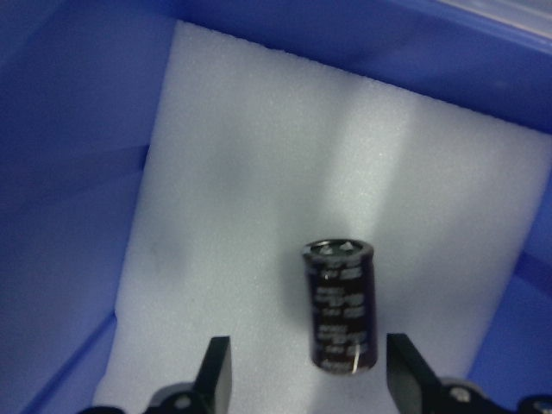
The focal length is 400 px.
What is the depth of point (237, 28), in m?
0.177
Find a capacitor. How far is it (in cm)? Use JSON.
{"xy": [338, 263], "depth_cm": 16.8}
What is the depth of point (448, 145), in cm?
19.6
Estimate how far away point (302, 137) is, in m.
0.196
